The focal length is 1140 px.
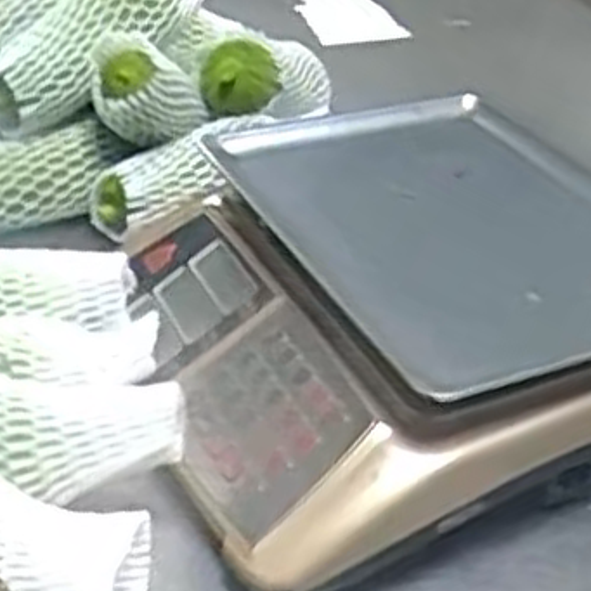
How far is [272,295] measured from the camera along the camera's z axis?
2.354 feet

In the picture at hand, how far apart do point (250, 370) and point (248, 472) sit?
7.7 cm

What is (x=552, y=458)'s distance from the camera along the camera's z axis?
62.4 centimetres

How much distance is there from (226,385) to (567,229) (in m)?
0.243

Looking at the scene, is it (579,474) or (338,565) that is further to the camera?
(579,474)

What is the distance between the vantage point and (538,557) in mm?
636

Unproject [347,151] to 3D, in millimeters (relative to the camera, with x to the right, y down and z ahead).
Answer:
(39, -108, 846)

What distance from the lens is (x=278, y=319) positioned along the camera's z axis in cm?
70.1

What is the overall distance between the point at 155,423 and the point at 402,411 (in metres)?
0.137

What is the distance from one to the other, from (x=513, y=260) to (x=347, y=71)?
62.7cm

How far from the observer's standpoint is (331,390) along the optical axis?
2.089 feet

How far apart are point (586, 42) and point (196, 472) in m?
0.930

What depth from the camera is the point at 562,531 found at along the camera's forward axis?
64.9cm

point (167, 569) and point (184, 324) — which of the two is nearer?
point (167, 569)

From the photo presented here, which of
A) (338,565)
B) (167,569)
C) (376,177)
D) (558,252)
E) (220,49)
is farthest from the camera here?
(220,49)

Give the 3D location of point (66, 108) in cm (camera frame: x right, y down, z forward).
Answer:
(-17.5, -14.4, 87.8)

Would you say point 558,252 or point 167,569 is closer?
point 167,569

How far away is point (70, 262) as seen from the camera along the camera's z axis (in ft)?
2.449

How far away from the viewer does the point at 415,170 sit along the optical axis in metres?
0.830

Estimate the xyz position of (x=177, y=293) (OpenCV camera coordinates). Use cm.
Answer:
(-7.7, -0.1, 75.8)

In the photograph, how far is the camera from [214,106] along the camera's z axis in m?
0.933

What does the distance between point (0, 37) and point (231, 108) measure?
0.187 m

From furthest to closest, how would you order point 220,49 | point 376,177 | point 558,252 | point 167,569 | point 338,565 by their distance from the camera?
point 220,49, point 376,177, point 558,252, point 167,569, point 338,565
